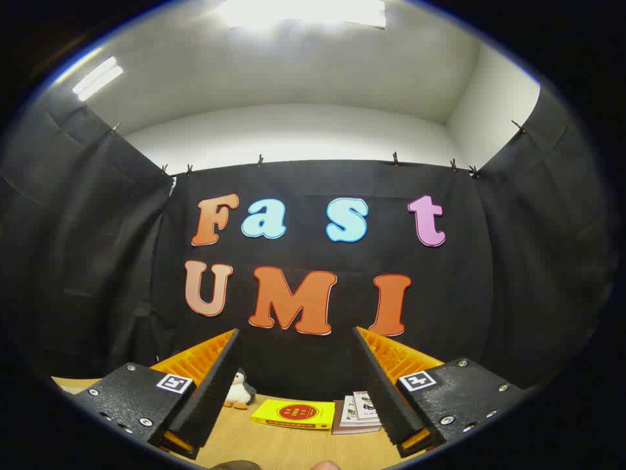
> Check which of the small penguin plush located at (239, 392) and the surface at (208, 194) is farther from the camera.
The farther one is the surface at (208, 194).
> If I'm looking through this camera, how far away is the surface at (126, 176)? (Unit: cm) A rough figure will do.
93 centimetres from the camera.
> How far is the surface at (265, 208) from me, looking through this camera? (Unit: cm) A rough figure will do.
It's roughly 117 centimetres from the lens.
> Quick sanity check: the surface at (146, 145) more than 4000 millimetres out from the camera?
no
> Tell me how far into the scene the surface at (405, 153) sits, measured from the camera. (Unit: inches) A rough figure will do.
About 69 inches from the camera.
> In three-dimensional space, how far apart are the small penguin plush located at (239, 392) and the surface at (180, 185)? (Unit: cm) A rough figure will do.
Roughly 156 centimetres.
